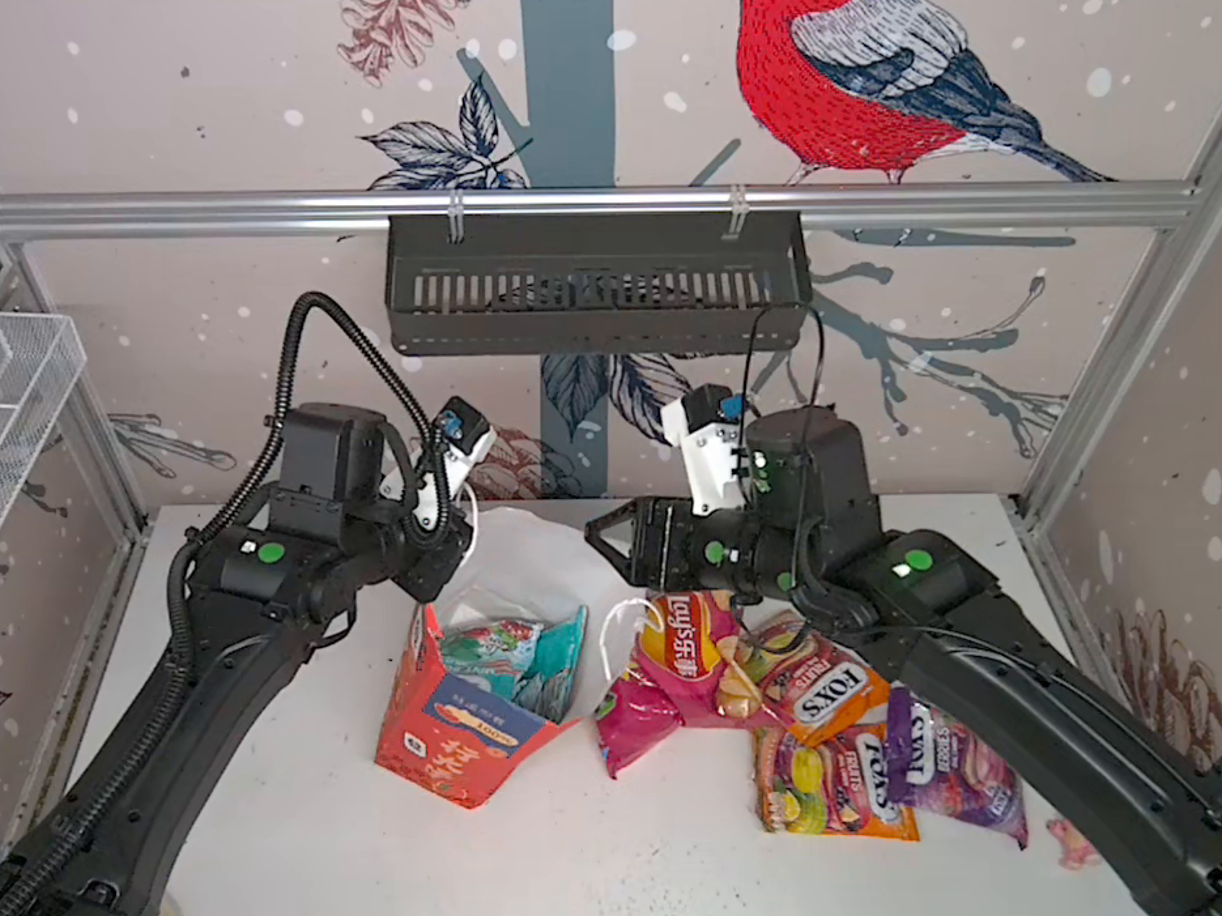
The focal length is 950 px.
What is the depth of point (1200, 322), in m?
1.02
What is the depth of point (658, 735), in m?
0.98
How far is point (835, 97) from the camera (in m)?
0.90
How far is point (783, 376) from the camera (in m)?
1.14
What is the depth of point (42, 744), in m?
1.08
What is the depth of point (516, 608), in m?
1.03
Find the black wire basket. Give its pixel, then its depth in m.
(450, 292), 0.951 m
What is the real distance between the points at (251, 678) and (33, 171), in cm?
71.2
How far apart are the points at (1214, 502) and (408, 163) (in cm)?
86.0
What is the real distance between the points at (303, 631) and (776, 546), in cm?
30.5
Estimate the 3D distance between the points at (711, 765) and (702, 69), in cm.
67.3
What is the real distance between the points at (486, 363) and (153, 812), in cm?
77.5
